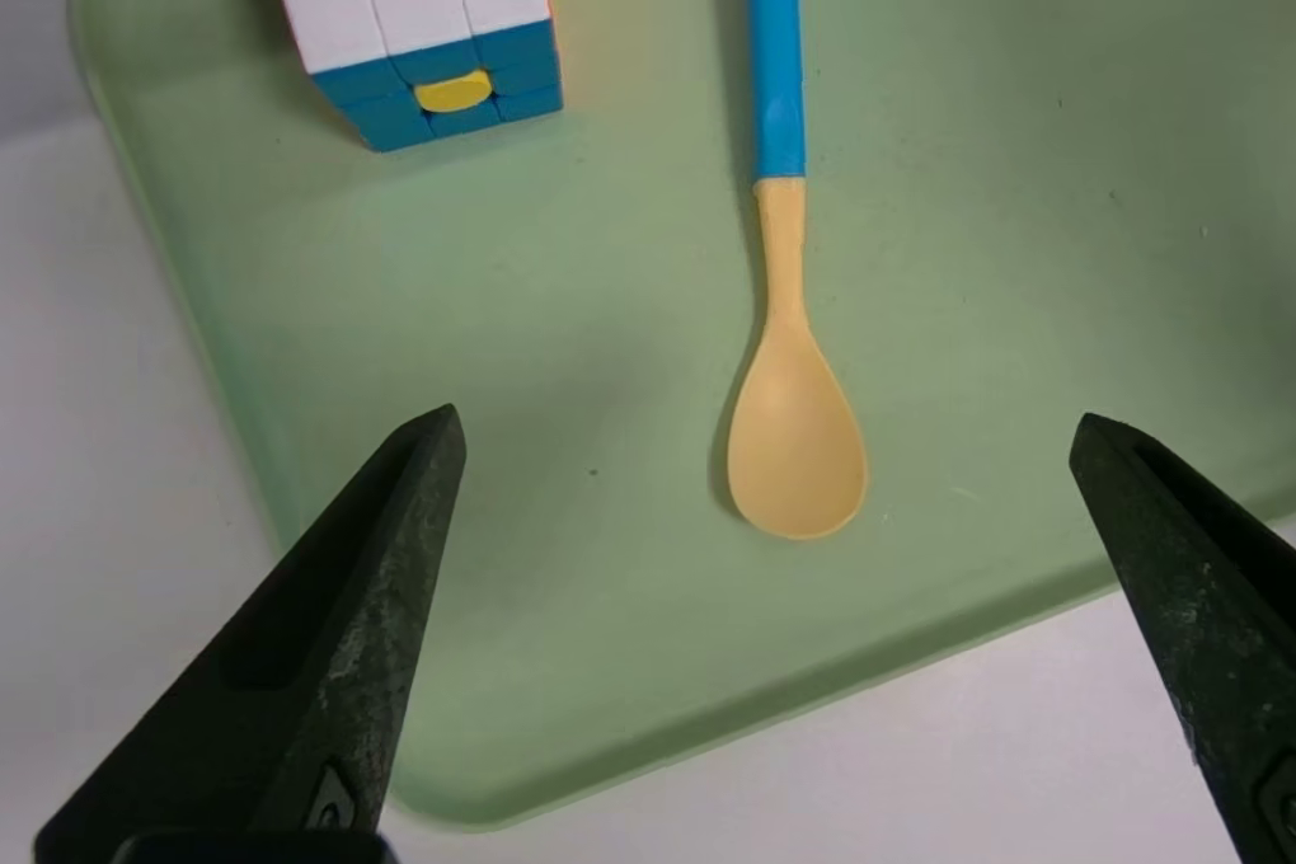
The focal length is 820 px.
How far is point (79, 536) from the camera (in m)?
0.228
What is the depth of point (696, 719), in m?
0.245
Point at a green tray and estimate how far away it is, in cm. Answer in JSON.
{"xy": [1144, 217], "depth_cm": 25.6}
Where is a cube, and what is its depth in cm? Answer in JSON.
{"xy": [432, 67], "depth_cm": 18.9}
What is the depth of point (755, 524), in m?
0.234
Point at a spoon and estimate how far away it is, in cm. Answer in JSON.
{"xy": [799, 474], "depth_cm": 23.9}
